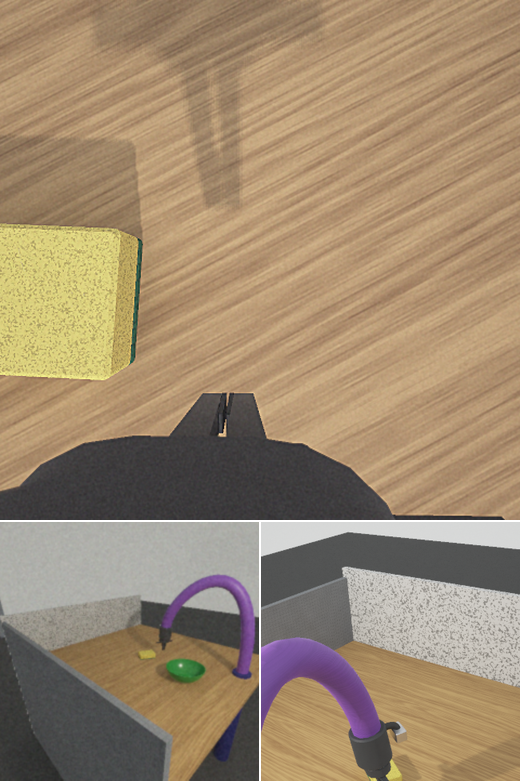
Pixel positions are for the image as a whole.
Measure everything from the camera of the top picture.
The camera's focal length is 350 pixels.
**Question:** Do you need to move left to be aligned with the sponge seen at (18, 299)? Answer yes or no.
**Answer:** yes

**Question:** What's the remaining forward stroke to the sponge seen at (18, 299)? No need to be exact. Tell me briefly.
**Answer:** 2 cm in the pointing direction.

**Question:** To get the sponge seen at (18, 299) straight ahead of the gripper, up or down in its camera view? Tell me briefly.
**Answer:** Shift up.

